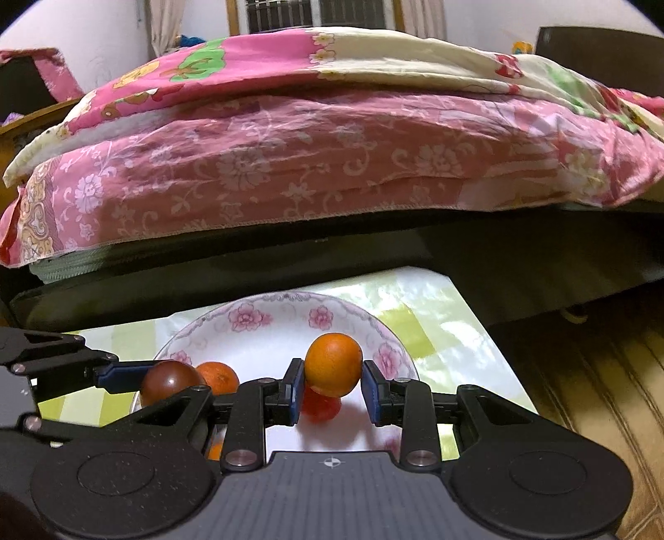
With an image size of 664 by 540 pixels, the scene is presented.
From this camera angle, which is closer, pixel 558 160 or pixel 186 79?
pixel 558 160

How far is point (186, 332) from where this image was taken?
210mm

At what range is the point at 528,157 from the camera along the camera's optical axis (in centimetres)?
23.2

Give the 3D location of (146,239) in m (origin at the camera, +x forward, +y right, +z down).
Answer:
(0.247, -0.177, -0.051)

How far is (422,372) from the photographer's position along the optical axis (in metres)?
0.20

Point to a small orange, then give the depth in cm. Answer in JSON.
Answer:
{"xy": [333, 364], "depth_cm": 13.3}

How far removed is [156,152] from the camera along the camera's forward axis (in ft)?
0.71

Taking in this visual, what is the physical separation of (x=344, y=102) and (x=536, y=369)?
555 millimetres

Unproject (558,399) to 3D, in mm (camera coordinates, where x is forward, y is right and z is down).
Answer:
(431, 412, 194)

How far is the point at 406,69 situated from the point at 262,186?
7.09 inches

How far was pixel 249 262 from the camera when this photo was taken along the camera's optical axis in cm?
25.9

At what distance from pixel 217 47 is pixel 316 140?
8.52 inches

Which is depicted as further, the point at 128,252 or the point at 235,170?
the point at 128,252

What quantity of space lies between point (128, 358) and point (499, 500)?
288mm

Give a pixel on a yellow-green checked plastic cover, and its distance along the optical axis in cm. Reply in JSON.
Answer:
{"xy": [432, 324], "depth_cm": 22.8}

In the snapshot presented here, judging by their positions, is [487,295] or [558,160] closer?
[558,160]

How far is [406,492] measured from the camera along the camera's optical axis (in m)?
0.05

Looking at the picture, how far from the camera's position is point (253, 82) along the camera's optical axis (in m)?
0.21

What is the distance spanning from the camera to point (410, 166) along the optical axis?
0.772 ft
